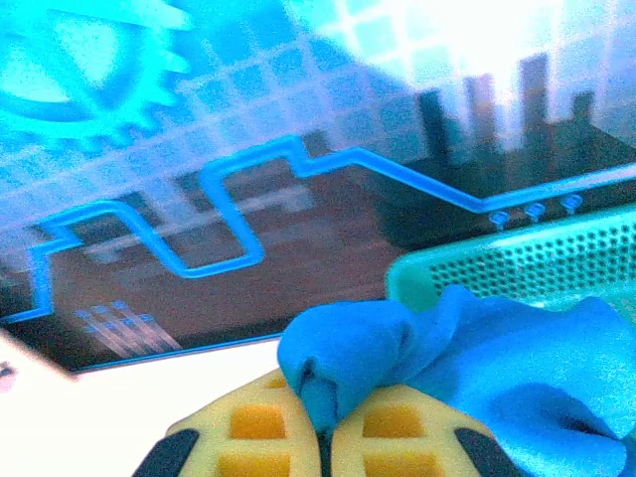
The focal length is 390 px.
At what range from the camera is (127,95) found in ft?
1.150

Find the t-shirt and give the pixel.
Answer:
(477, 348)

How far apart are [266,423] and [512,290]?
18.19 inches

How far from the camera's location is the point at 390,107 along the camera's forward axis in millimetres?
348

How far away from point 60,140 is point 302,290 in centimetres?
32.7

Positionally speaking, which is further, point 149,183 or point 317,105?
point 149,183

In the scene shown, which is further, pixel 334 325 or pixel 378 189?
pixel 378 189

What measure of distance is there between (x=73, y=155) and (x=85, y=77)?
0.308 ft

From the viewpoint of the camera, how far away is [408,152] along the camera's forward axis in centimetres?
37.8

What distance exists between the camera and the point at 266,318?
1.917ft

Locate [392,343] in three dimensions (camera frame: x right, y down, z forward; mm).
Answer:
(15, 21, 81)

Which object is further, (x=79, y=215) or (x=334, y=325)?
(x=79, y=215)

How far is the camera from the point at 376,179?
1.322 feet

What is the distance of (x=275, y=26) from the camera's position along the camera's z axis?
0.304 metres

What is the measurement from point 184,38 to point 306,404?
13.02 inches

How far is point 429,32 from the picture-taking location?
302 millimetres

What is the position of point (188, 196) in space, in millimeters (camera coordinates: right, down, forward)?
(-145, -51, 429)

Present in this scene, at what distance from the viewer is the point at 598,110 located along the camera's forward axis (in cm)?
33.8
